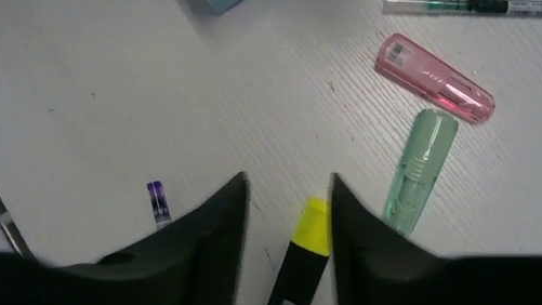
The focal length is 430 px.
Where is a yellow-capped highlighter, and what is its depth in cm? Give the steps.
Position in the image: (295, 286)
Opposite edges: (279, 270), (318, 284)
Span in pixels = √((318 - 279)² + (284 - 270)²) = 41 px
Actual span ≈ 2.7 cm
Depth = focal length × actual span / span in pixels = 430 × 2.7 / 41 = 28.3 cm
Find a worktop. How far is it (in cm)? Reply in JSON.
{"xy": [122, 87], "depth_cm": 31.3}
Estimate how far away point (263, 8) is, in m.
0.31
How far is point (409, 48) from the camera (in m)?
0.28
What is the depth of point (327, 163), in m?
0.29
